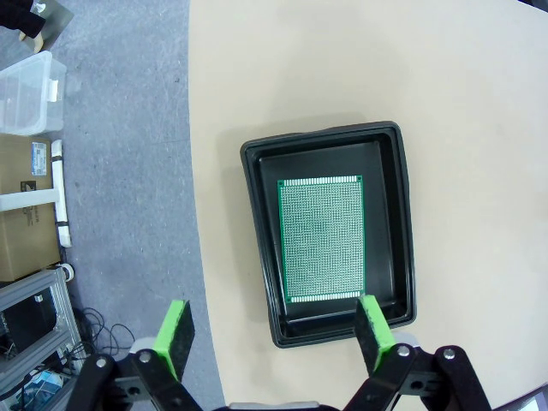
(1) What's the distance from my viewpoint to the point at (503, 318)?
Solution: approximately 29.6 cm
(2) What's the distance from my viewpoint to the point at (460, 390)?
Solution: approximately 7.2 cm
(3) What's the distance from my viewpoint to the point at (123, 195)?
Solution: approximately 118.3 cm
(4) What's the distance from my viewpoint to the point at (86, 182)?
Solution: approximately 118.3 cm
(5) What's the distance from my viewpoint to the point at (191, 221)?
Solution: approximately 118.5 cm
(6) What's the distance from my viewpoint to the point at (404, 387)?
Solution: approximately 8.9 cm
